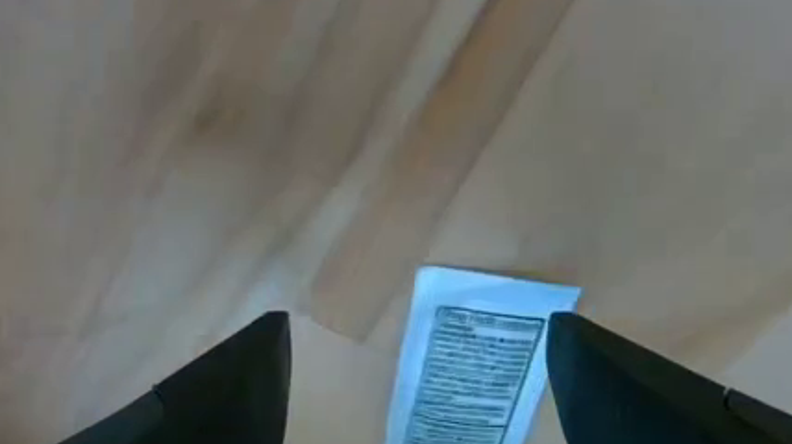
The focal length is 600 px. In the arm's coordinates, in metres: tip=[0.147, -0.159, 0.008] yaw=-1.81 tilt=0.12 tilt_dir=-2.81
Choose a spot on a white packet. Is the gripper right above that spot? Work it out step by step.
White packet: at (470, 382)
Where the gripper would land: (419, 303)
Error right in the picture ≈ 0.012 m
Error up in the picture ≈ -0.021 m
Picture right, in the arm's axes = (cos(yaw), sin(yaw)) = (cos(-1.81), sin(-1.81)) = (-0.237, -0.972)
Picture up, in the arm's axes = (-sin(yaw), cos(yaw)) = (0.972, -0.237)
Move = error right × picture right + error up × picture up = 0.012 × (-0.237, -0.972) + (-0.021) × (0.972, -0.237) = (-0.023, -0.007) m
Goal = tip + move = (0.147, -0.159) + (-0.023, -0.007) = (0.124, -0.166) m
Distance to move = √((-0.023)² + (-0.007)²) = 0.024 m
Lined up (within 0.02 m)? 0.024 ≥ 0.02, so no
